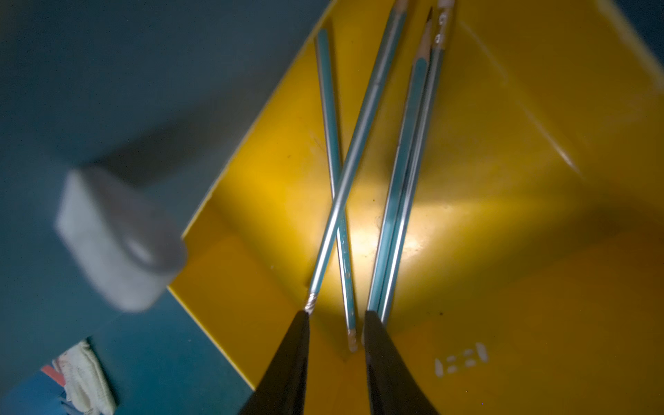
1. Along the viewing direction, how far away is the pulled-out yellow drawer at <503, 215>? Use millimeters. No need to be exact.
116
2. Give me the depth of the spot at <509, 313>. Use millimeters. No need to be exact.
113
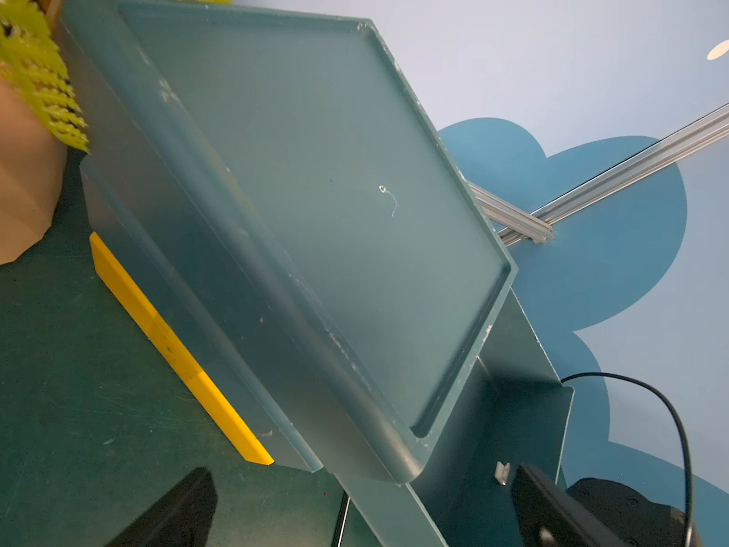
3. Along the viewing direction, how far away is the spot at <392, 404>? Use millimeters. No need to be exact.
134
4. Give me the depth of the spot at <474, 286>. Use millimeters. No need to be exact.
206
